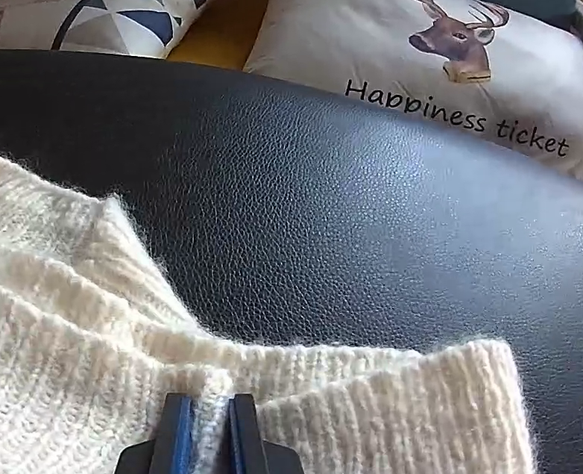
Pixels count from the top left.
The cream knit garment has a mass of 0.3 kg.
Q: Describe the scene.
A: A cream ribbed knit garment lies on a black, leather-textured surface, with dark gripper jaws at the bottom of the view. Behind the surface are pale cushions, one with a geometric pattern and one with a deer's head and some lettering.
Q: how far behind the point at (256, 390), depth-wise, is the point at (95, 84) (inches)? Number only.
A: 5.0
Q: Ranking the table at (370, 210) and the deer cushion at (444, 60) by distance from the camera, which comes out farther?
A: deer cushion
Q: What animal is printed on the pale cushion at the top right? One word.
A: Deer.
Q: Which is closer to where the photo was taken from, the point at (554, 1) or the geometric cushion at (71, 10)?
A: geometric cushion at (71, 10)
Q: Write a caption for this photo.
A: A gripper reaches for a cream knit garment on a black leather-look surface.
Q: Give me the depth of the point at (420, 211). Measure in inches. Number only.
A: 7.9
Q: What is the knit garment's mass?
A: The knit garment's mass is 0.3 kg.
